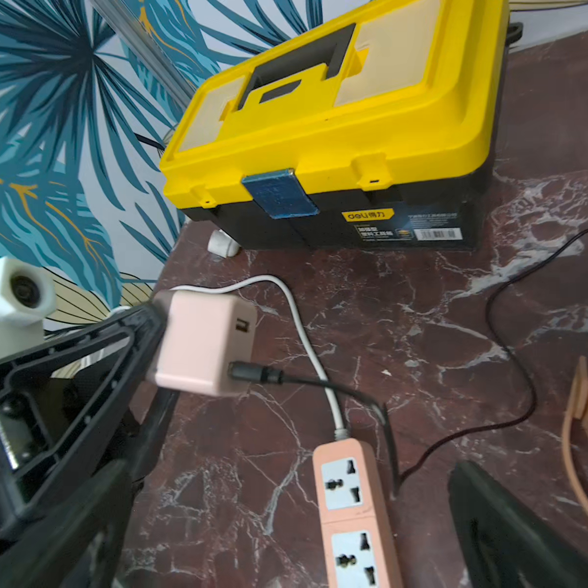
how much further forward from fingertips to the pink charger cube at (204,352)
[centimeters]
about 5.0 cm

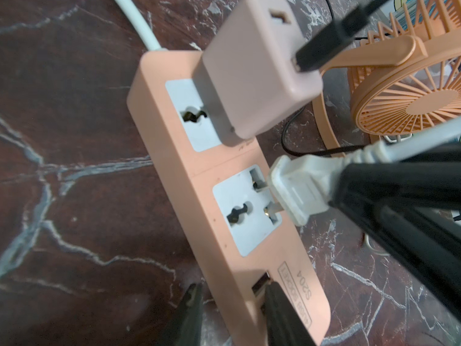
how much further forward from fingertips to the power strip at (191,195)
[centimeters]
about 1.6 cm

